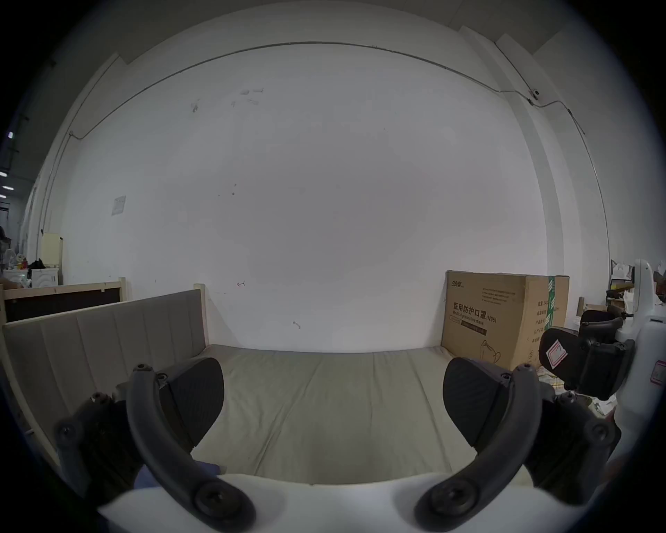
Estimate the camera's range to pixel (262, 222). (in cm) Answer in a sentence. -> The distance from the camera to pixel (262, 222) is 106.4 centimeters.
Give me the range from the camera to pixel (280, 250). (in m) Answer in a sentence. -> The range from the camera to pixel (280, 250) is 1.070 meters.
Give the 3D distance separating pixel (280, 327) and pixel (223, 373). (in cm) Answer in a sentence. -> Between pixel (280, 327) and pixel (223, 373), the distance is 42.2 centimeters.
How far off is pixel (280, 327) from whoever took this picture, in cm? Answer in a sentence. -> Pixel (280, 327) is at a depth of 107.6 centimeters.
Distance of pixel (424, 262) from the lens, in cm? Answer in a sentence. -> The estimated depth of pixel (424, 262) from the camera is 110.4 centimeters.
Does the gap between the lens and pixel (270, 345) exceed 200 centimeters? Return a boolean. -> false
